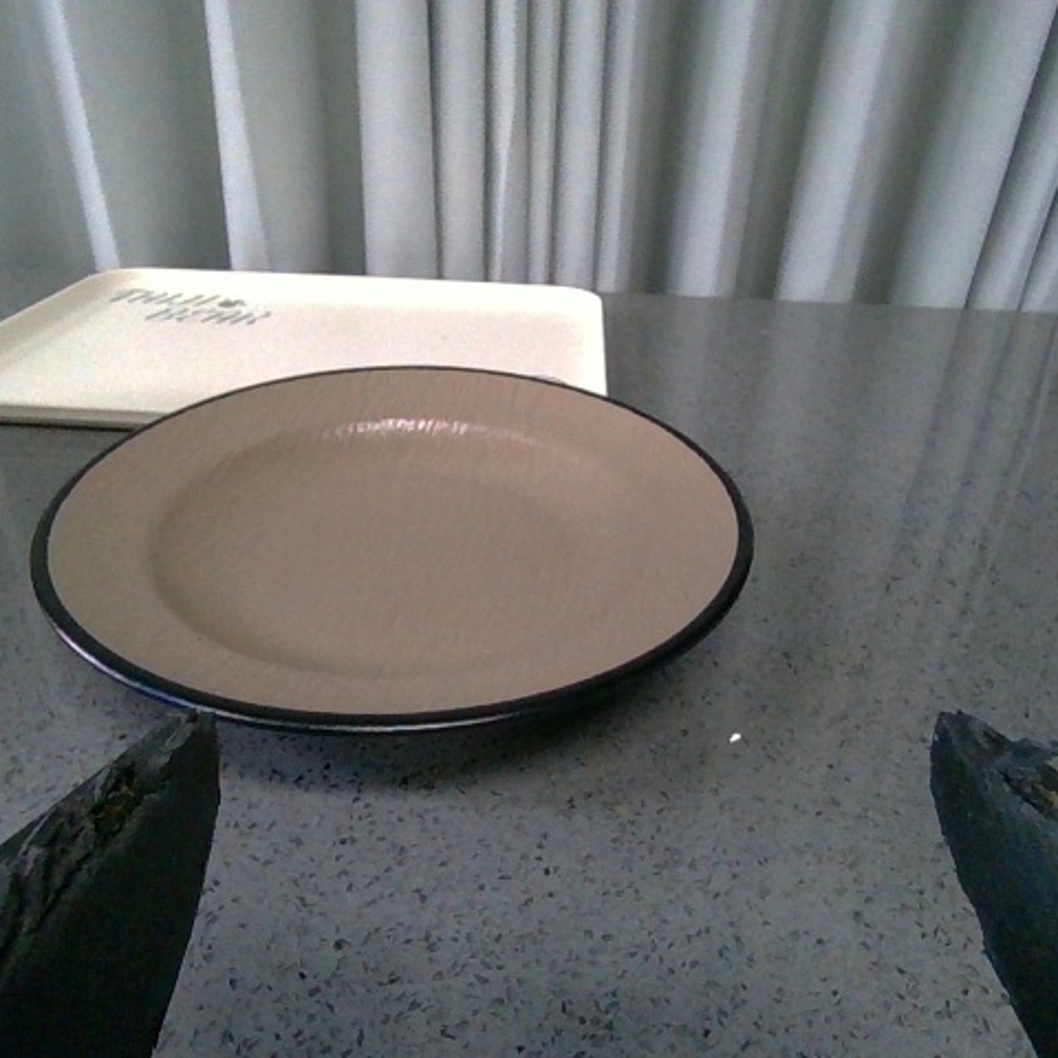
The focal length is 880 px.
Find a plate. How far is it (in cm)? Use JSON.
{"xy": [380, 549], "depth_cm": 31.0}
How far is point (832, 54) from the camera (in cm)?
61.0
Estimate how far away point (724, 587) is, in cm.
24.4
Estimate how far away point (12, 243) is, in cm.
76.4
